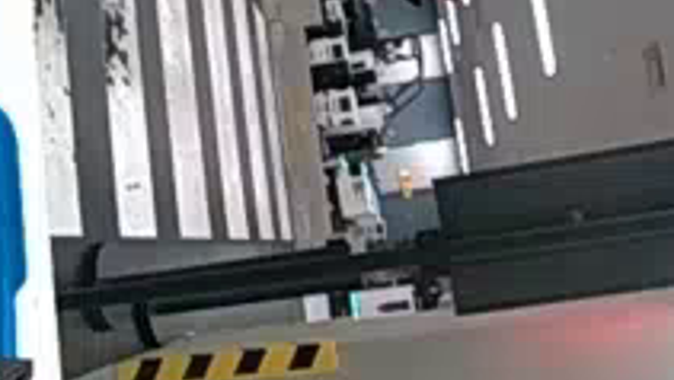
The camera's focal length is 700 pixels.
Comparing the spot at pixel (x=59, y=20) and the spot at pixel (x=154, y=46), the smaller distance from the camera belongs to the spot at pixel (x=59, y=20).
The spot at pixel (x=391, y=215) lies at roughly 9.1 m from the camera.
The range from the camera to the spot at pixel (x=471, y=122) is 8.8 m.
